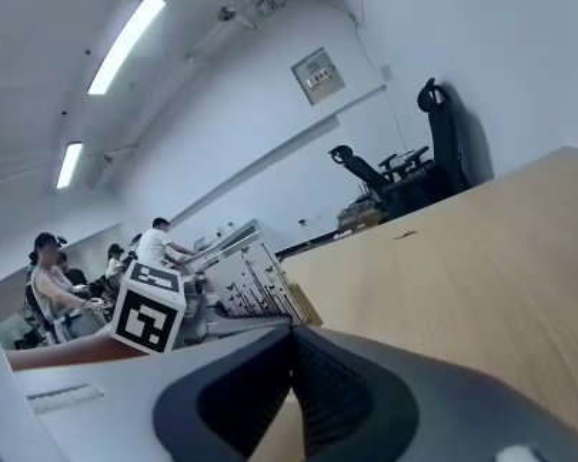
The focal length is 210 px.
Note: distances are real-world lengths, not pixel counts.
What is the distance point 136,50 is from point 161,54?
13.71 inches

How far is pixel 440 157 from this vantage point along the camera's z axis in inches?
43.26

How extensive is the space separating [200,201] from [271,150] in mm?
1576

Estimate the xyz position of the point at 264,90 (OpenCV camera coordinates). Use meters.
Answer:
(-0.298, -1.682, 2.284)

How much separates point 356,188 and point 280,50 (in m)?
1.885

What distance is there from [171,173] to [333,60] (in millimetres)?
2875

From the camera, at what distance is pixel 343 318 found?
0.357 metres

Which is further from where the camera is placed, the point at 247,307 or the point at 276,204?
the point at 276,204

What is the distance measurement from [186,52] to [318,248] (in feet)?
9.602

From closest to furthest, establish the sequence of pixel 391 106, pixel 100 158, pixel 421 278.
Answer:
pixel 421 278
pixel 391 106
pixel 100 158

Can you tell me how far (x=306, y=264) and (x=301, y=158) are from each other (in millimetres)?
2176

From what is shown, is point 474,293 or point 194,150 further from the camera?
point 194,150

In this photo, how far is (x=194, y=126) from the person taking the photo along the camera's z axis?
2751 millimetres

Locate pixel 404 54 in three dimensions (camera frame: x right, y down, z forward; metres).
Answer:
(0.813, -1.236, 1.132)

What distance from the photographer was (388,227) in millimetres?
574

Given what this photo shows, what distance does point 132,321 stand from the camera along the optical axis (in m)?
0.169

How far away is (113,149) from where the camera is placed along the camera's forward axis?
2916mm

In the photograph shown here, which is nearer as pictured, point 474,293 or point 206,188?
point 474,293

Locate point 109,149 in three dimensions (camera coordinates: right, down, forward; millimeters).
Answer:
(-3100, -1373, 2935)

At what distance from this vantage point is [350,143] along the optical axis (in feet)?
7.399

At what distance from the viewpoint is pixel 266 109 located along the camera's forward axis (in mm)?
2378

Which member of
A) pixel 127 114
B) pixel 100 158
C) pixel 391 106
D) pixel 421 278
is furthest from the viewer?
pixel 100 158

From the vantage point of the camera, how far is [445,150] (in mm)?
981
